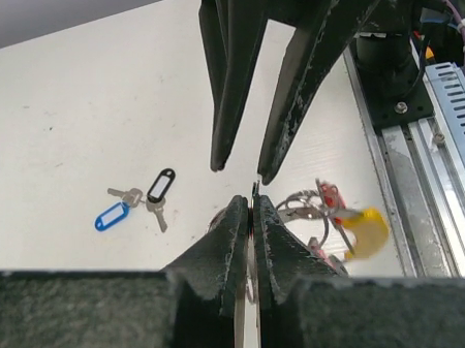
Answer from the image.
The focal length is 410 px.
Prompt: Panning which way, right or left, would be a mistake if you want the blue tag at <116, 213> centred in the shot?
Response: Right.

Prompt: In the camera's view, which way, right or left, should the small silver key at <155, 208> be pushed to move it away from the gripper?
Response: Left.

